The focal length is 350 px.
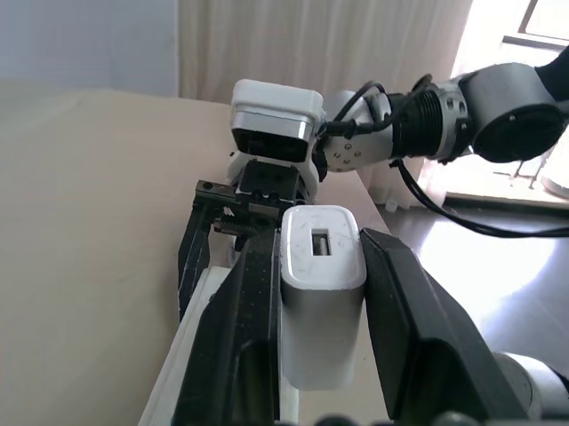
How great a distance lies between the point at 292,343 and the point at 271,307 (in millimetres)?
35

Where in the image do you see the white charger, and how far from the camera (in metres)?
(320, 307), 0.086 metres

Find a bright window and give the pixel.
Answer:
(548, 19)

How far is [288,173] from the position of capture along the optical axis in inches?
8.62

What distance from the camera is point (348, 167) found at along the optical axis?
0.979ft

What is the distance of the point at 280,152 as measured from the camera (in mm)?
204

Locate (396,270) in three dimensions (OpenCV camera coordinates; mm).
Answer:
(23, 12, 73)

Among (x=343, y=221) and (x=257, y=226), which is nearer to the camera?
(x=343, y=221)

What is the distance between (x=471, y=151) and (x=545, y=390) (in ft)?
0.735

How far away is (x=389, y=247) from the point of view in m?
0.083

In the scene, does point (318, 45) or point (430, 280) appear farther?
point (318, 45)

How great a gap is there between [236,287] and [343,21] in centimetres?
150.7

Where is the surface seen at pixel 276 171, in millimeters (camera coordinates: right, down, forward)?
(-5, -27, 218)

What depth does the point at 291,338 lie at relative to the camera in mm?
93

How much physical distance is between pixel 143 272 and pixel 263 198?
9.8 centimetres

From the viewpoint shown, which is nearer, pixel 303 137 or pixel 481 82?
pixel 303 137

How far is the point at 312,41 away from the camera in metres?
1.375

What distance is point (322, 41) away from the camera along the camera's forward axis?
1.376 m

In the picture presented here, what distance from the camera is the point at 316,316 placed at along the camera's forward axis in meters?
0.088
